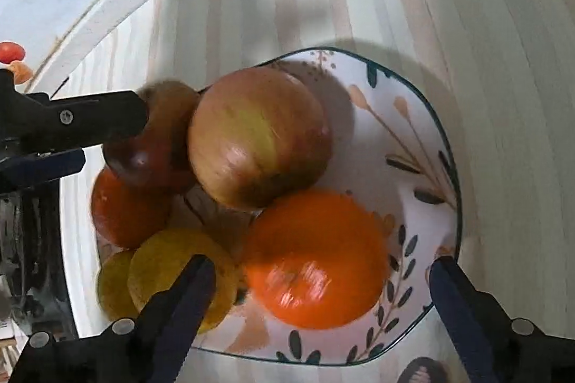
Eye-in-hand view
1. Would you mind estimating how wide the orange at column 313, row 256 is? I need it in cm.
The true width of the orange at column 313, row 256 is 5.8cm.
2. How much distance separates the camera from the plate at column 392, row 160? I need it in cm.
Along the camera's viewing axis, the plate at column 392, row 160 is 15.1cm out.
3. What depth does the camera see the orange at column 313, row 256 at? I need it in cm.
From where the picture was taken, the orange at column 313, row 256 is about 11.6cm away.
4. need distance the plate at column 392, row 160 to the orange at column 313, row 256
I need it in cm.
A string stretched from the plate at column 392, row 160 to the orange at column 313, row 256 would measure 6.2cm.
